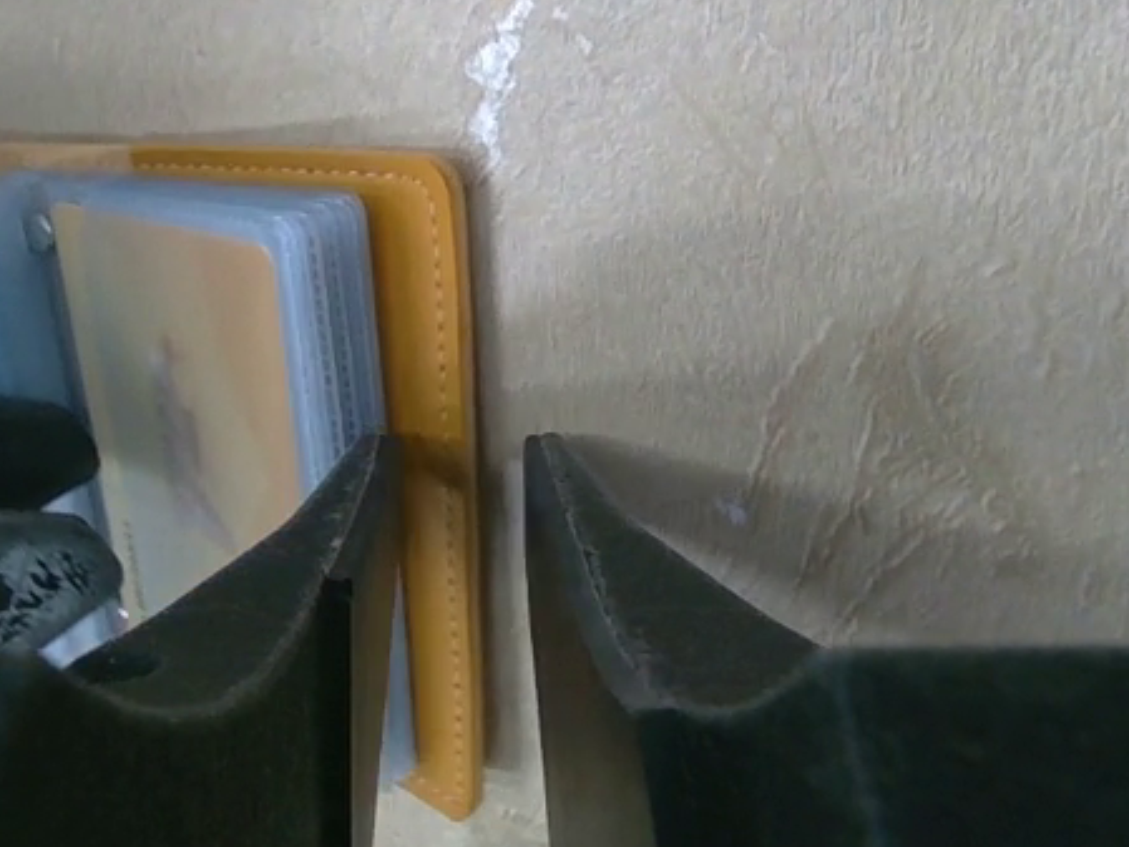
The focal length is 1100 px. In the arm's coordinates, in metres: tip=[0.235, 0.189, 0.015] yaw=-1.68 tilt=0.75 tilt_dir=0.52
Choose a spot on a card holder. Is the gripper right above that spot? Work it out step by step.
Card holder: pixel (441, 478)
Where the gripper would land: (465, 452)
Gap right in the picture: about -0.003 m
Gap up in the picture: about -0.005 m
Picture right, in the arm's axes = (cos(yaw), sin(yaw)) = (cos(-1.68), sin(-1.68)) = (-0.109, -0.994)
Picture up, in the arm's axes = (-sin(yaw), cos(yaw)) = (0.994, -0.109)
Move = gap right * picture right + gap up * picture up = -0.003 * (-0.109, -0.994) + (-0.005) * (0.994, -0.109) = (-0.005, 0.004) m
Target = tip + move = (0.235, 0.189) + (-0.005, 0.004) = (0.230, 0.193) m
Distance to move = sqrt((-0.005)^2 + 0.004^2) = 0.006 m
Lined up (within 0.02 m)? 0.006 < 0.02, so yes
